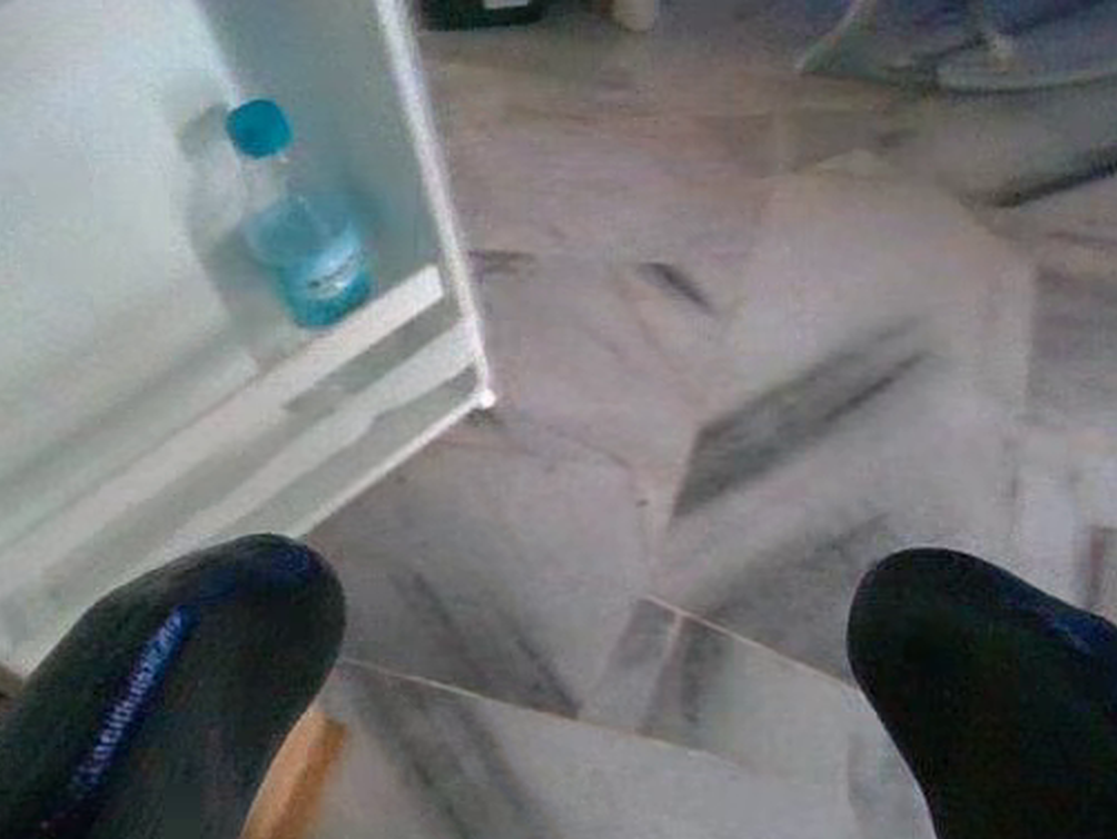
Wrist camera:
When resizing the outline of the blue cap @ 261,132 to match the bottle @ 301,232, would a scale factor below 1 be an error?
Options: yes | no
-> yes
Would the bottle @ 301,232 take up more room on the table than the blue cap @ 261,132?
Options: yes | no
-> yes
